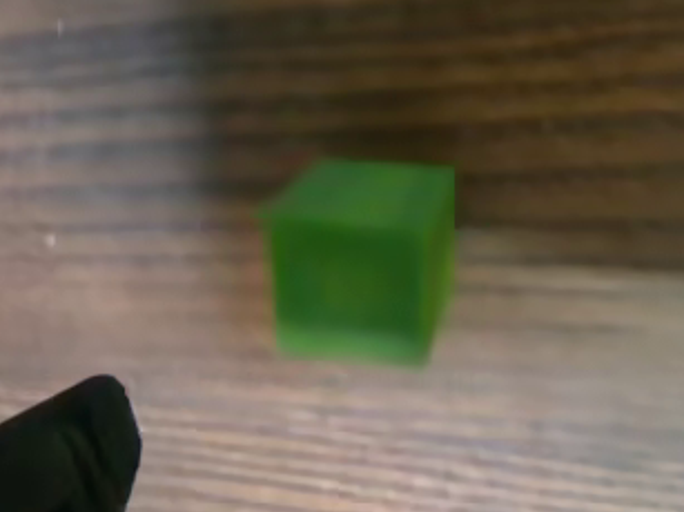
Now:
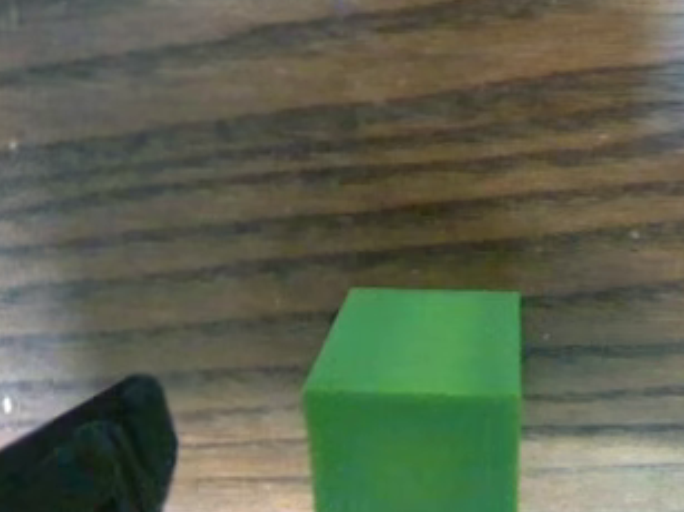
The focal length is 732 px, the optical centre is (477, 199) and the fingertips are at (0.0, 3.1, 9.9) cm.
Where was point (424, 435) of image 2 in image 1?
[356, 256]
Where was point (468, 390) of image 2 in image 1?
[390, 225]
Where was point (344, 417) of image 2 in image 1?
[296, 239]
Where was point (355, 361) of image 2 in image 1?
[310, 203]
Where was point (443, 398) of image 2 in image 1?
[370, 229]
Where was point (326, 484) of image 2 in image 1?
[282, 287]
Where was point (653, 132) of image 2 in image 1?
[562, 39]
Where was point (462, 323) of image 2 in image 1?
[400, 184]
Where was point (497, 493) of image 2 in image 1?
[414, 305]
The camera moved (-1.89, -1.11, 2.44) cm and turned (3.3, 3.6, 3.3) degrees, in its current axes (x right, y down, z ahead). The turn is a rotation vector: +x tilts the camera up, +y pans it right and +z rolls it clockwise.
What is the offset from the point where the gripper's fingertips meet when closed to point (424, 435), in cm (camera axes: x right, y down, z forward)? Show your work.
Match in image 1: (356, 256)
Lens distortion: small
With the camera's turn undone = (356, 256) rotated by (-3.3, -3.6, -3.3) degrees = (312, 308)
Parallax in y = 308 − 435 = -127 px
Pixels from centre = 308 − 199 = 109 px
Depth = (focal length × move down − pixels from centre × move ahead) / parallax = (732 × (-1.11) − 109 × 2.44) / (-127) = (-812.52 − 265.96) / (-127) = -1078.48 / (-127) = 8.5 cm
Right of the camera = (x − centre x) × depth / focal length = (424 − 477) × 8.5 / 732 = -0.6 cm
Down from the camera = (y − centre y) × depth / focal length = (435 − 199) × 8.5 / 732 = 2.7 cm
From the fingertips = (right, down, depth) − fingertips = (-0.6, 2.7, 8.5) − (0.0, 3.1, 9.9) = (-0.6, -0.4, -1.4) cm
Is that point where the fingertips would close? yes
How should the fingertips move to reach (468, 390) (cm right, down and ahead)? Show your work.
Match in image 1: (390, 225)
Lens distortion: small
With the camera's turn undone = (390, 225) rotated by (-3.3, -3.6, -3.3) degrees = (345, 274)
Parallax in x = 345 − 468 = -123 px
Pixels from centre = 345 − 477 = -132 px
Depth = (focal length × move right − pixels from centre × move ahead) / parallax = (732 × (-1.89) − (-132) × 2.44) / (-123) = (-1383.48 − (-322.08)) / (-123) = -1061.4 / (-123) = 8.6 cm
Right of the camera = (x − centre x) × depth / focal length = (468 − 477) × 8.6 / 732 = -0.1 cm
Down from the camera = (y − centre y) × depth / focal length = (390 − 199) × 8.6 / 732 = 2.2 cm
From the fingertips = (right, down, depth) − fingertips = (-0.1, 2.2, 8.6) − (0.0, 3.1, 9.9) = (-0.1, -0.9, -1.3) cm
Is that point where the fingertips would close? maybe
